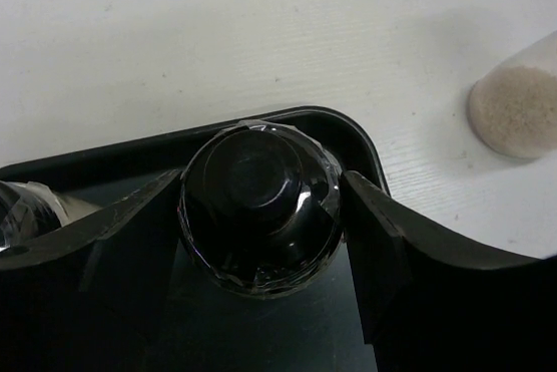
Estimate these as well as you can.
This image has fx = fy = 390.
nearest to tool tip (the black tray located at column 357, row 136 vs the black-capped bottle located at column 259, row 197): The black-capped bottle.
